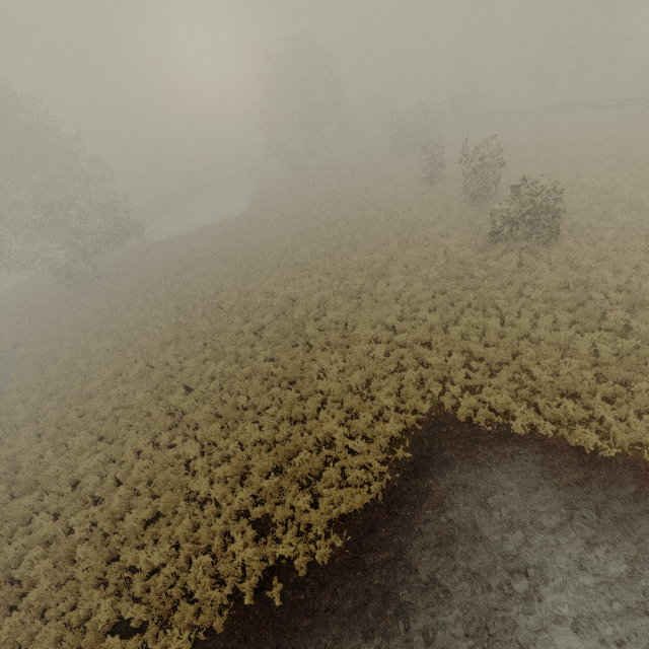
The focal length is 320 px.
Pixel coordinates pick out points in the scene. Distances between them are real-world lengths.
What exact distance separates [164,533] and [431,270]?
49.2ft

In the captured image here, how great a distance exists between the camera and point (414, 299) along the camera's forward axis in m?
14.8

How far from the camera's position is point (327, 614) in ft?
23.4

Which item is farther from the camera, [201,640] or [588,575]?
[201,640]

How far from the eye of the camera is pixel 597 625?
595 centimetres

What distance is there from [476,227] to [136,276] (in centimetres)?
2985

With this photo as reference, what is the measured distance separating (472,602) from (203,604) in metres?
6.22

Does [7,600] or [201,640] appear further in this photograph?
[7,600]

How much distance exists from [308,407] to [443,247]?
1140 cm

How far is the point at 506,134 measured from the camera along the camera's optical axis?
32.4 metres

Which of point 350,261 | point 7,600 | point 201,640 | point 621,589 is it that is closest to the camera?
point 621,589

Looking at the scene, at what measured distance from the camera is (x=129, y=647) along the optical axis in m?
7.27

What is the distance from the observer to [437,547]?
7512 millimetres

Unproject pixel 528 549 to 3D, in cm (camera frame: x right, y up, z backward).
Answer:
(444, -488, -705)

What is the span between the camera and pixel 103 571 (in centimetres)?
914

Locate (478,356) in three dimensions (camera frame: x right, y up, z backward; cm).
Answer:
(535, -111, -1130)

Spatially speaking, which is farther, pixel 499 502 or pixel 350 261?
pixel 350 261

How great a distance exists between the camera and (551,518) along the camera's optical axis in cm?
734

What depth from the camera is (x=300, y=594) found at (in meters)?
7.52

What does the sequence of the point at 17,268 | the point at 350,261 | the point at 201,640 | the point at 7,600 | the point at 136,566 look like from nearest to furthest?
the point at 201,640, the point at 136,566, the point at 7,600, the point at 350,261, the point at 17,268
